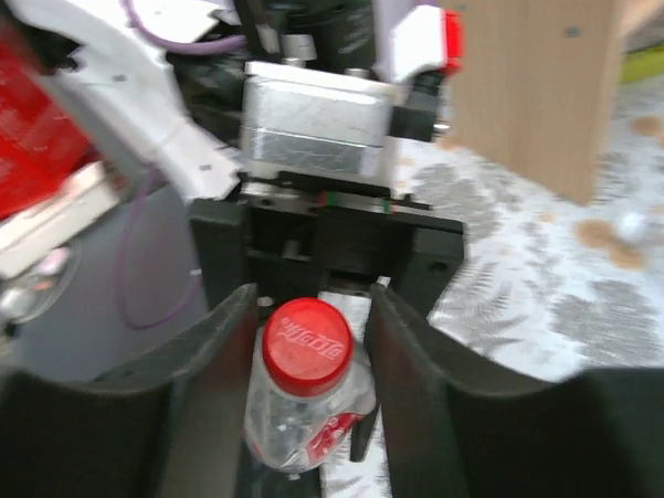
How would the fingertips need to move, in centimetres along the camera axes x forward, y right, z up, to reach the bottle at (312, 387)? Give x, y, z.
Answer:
(-1.4, -0.1, -2.7)
